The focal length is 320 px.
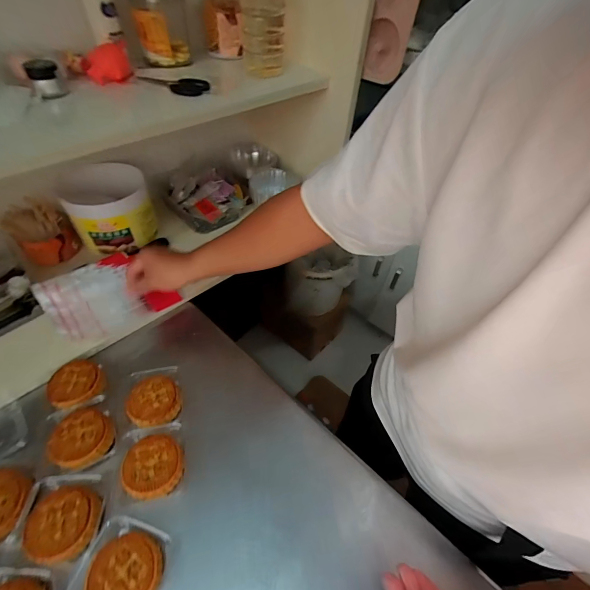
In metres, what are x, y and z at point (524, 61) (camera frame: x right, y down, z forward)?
(0.115, -0.117, 0.162)

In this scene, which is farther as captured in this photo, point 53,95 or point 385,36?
point 385,36

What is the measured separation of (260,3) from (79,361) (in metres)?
0.604

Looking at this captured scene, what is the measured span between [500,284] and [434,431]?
0.594 ft

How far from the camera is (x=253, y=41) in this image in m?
0.527

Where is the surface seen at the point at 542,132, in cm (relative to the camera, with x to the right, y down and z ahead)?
(12.6, -8.2, 16.3)

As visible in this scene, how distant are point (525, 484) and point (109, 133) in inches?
24.02

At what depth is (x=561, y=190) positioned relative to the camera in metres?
0.166

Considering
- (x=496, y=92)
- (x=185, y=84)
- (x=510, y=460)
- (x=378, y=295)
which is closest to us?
(x=496, y=92)

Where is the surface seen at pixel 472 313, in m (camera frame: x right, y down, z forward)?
(0.134, 0.015, 0.241)

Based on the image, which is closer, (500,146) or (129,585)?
(500,146)

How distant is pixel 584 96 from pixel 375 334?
153.5 centimetres

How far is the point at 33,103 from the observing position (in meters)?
0.417

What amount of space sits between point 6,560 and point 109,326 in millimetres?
279

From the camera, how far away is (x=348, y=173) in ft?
0.986

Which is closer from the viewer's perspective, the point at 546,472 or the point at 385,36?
the point at 546,472

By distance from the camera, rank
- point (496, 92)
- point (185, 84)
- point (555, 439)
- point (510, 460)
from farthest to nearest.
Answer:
point (185, 84)
point (510, 460)
point (555, 439)
point (496, 92)

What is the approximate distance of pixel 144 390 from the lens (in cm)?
43.5

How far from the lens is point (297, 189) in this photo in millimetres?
394

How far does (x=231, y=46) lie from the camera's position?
59.6 cm

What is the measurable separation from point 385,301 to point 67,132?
3.797 ft

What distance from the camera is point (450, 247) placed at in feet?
0.786

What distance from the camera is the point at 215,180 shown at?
28.12 inches
